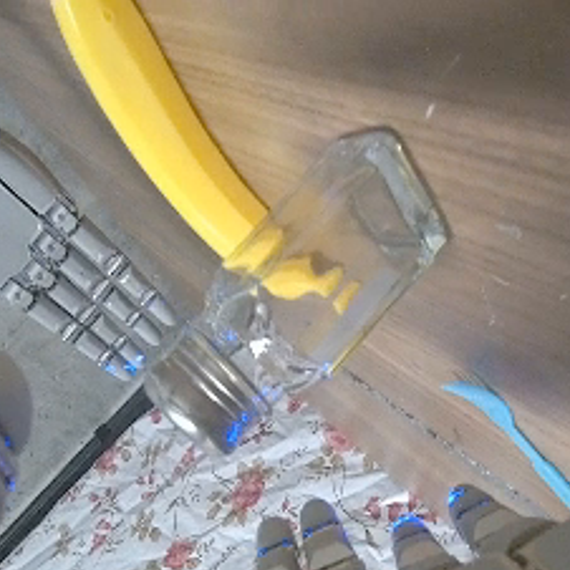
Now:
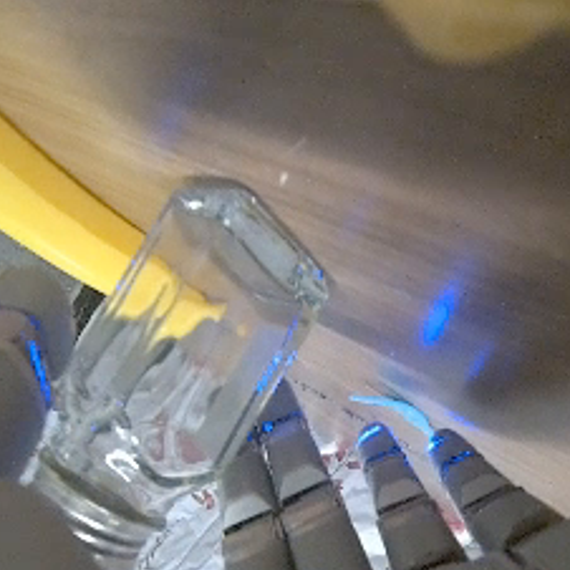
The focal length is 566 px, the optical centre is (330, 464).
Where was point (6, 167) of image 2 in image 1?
[185, 143]
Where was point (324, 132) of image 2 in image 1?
[471, 41]
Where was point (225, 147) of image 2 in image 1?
[381, 86]
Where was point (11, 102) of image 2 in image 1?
[202, 87]
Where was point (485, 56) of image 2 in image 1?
out of view
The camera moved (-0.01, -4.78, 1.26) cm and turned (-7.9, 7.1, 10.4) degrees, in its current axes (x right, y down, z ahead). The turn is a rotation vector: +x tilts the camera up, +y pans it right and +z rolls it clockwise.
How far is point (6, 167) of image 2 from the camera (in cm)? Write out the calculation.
Match in image 1: (185, 143)
Lens distortion: small, but non-square pixels can throw off triangulation
Depth ≈ 21.3 cm
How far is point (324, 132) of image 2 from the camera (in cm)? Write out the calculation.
Match in image 1: (471, 41)
Lens distortion: small, but non-square pixels can throw off triangulation
Depth ≈ 9.3 cm
